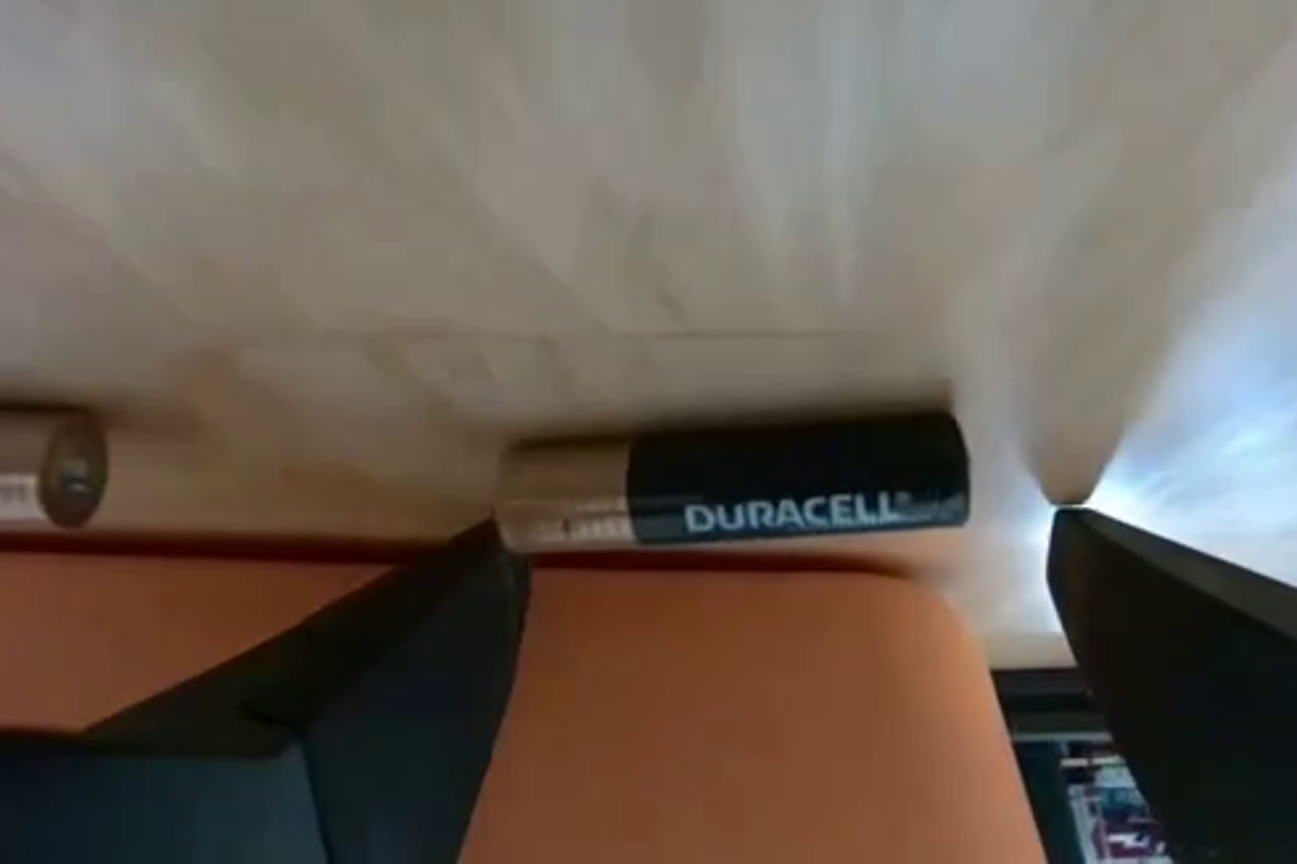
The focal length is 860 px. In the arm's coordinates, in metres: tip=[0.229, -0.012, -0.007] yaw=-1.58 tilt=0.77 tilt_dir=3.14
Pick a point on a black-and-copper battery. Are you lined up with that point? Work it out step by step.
Black-and-copper battery: at (743, 519)
Going straight down, the gripper lands at: (786, 515)
Error right in the picture ≈ -0.006 m
Error up in the picture ≈ 0.024 m
Picture right, in the arm's axes = (cos(yaw), sin(yaw)) = (cos(-1.58), sin(-1.58)) = (-0.009, -1.000)
Picture up, in the arm's axes = (-sin(yaw), cos(yaw)) = (1.000, -0.009)
Move = error right × picture right + error up × picture up = -0.006 × (-0.009, -1.000) + 0.024 × (1.000, -0.009) = (0.024, 0.006) m
Target = tip + move = (0.229, -0.012) + (0.024, 0.006) = (0.253, -0.006) m
Distance to move = √(0.024² + 0.006²) = 0.025 m
Lined up (within 0.02 m)? 0.025 ≥ 0.02, so no
